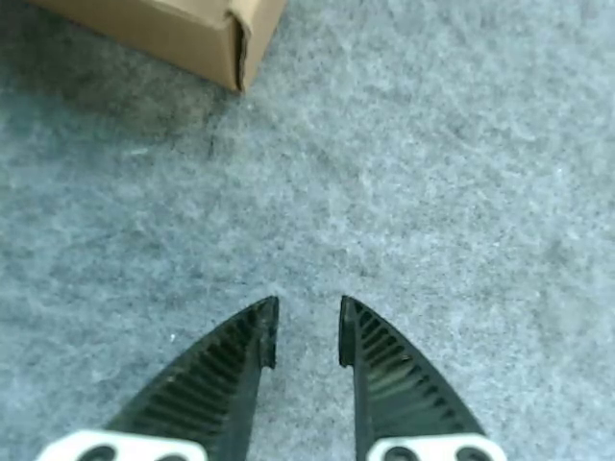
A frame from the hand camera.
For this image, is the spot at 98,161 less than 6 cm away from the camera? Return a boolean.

false

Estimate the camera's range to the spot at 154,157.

13.2 cm

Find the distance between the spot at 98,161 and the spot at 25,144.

2.1 cm

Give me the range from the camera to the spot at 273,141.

13.8 cm

